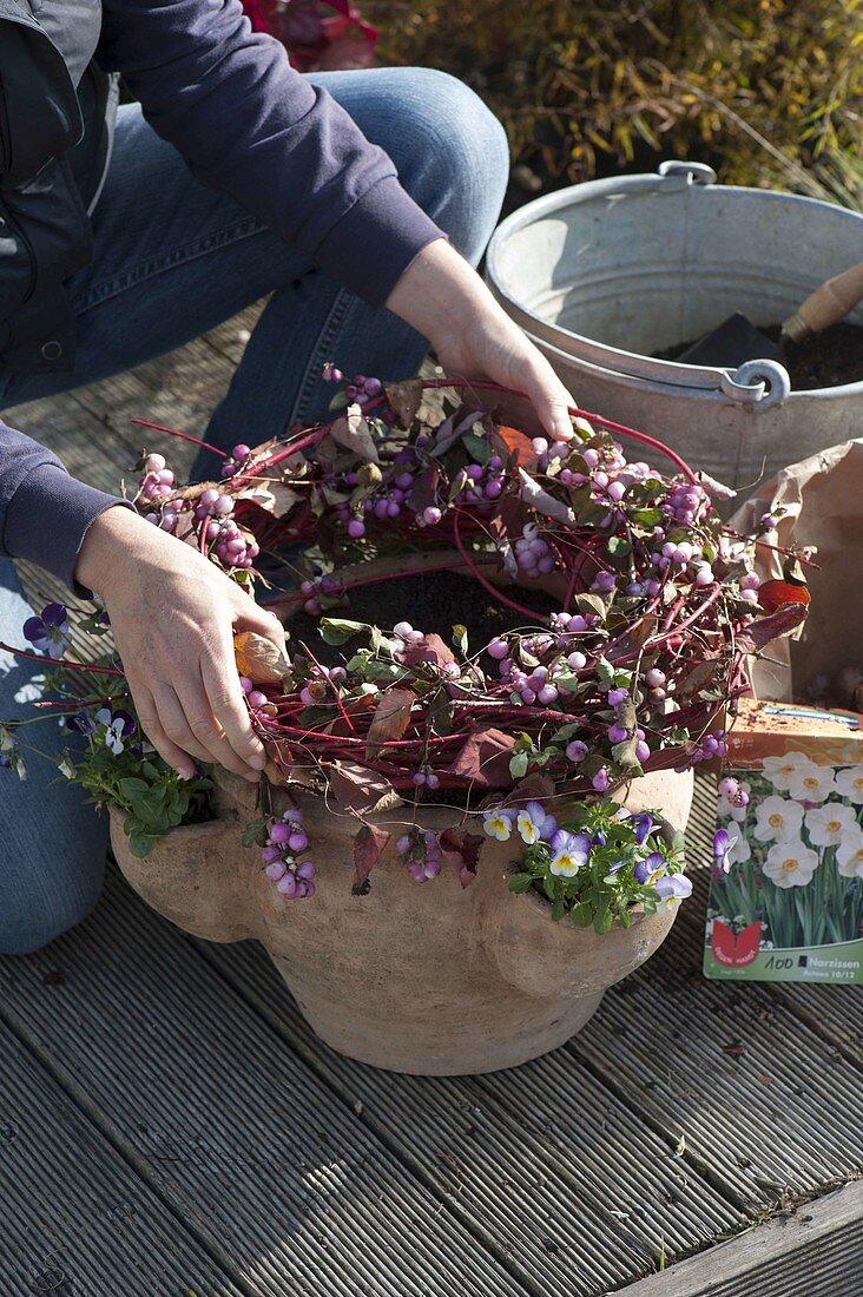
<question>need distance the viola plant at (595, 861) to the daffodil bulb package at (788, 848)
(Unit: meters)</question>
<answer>0.286</answer>
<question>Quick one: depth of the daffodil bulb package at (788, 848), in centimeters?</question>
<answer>143.8</answer>
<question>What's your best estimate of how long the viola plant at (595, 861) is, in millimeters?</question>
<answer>125</answer>
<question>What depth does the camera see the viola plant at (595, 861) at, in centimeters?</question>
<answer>119.9</answer>
